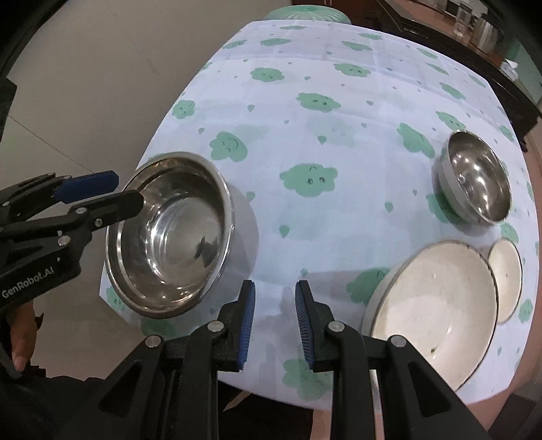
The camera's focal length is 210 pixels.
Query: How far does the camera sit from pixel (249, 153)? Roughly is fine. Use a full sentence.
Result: Seen from the camera, pixel (249, 153) lies at a depth of 10 inches.
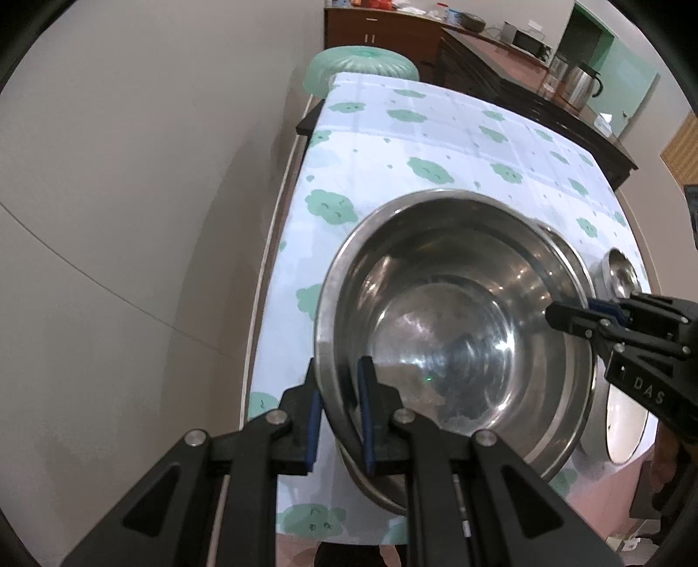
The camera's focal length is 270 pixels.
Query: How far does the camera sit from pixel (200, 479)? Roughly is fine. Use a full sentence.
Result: Seen from the camera, pixel (200, 479) lies at a depth of 2 inches.
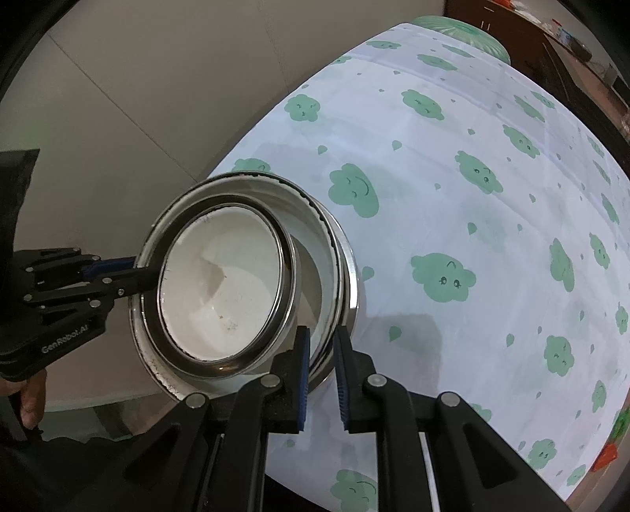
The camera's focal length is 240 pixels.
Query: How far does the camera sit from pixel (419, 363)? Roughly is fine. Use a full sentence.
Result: Seen from the camera, pixel (419, 363) lies at a depth of 8 inches.
